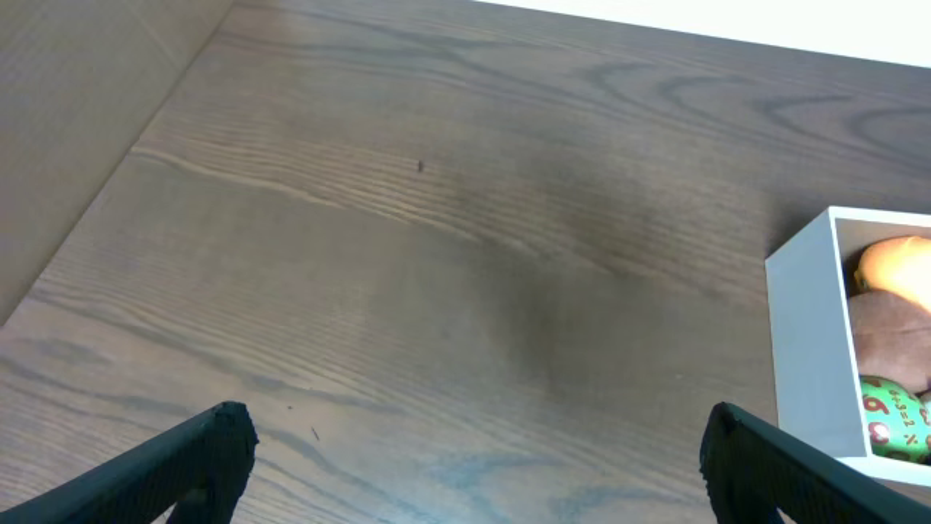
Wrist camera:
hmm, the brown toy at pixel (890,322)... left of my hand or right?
Right.
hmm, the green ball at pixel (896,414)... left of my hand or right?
Right.
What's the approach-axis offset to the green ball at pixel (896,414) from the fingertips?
17.1 cm.
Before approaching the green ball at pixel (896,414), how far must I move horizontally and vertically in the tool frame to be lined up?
Right: 29.2 cm / down: 16.1 cm.
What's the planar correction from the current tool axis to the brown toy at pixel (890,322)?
Right: 31.3 cm / down: 12.0 cm.
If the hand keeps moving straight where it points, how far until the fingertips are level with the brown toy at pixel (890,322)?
22.1 cm.
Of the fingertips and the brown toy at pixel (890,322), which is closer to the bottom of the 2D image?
The fingertips.
